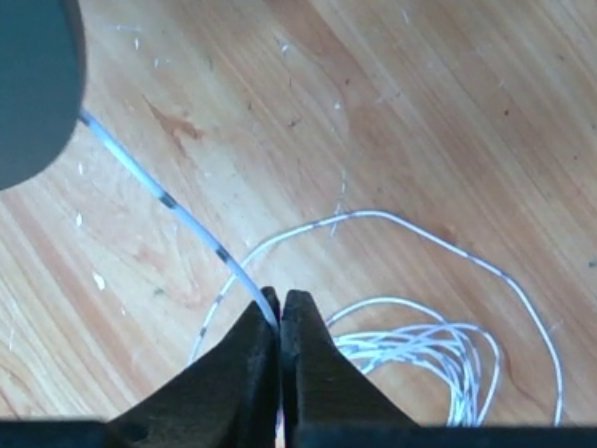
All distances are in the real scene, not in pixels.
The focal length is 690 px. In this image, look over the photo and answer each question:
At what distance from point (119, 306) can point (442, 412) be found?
13.6cm

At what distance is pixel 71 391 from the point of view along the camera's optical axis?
293 mm

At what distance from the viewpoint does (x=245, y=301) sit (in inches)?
10.76

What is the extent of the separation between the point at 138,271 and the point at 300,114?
0.091 m

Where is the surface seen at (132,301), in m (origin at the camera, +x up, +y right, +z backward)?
(-0.032, -0.068, -0.283)

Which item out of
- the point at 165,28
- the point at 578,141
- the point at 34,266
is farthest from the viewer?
the point at 34,266

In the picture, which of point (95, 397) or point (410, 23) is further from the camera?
point (95, 397)

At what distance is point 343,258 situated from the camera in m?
0.264

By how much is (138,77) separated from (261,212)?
0.072 m

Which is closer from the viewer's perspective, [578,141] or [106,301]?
[578,141]

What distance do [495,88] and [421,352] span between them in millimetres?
102

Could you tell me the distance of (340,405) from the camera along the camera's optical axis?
86 millimetres

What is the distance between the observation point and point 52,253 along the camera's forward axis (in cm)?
28.7

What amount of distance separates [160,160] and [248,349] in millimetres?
178

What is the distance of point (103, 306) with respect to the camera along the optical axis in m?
0.285

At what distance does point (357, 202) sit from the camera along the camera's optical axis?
261 millimetres

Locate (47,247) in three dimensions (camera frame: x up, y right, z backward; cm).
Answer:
(-1.0, -10.4, -28.7)

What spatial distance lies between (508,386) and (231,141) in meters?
0.141

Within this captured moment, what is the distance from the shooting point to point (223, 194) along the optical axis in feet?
0.887

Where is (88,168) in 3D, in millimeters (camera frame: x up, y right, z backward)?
(22, -84, -280)

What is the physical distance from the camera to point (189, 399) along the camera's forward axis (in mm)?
88

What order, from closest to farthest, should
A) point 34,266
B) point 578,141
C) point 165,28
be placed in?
point 578,141
point 165,28
point 34,266

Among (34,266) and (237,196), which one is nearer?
(237,196)
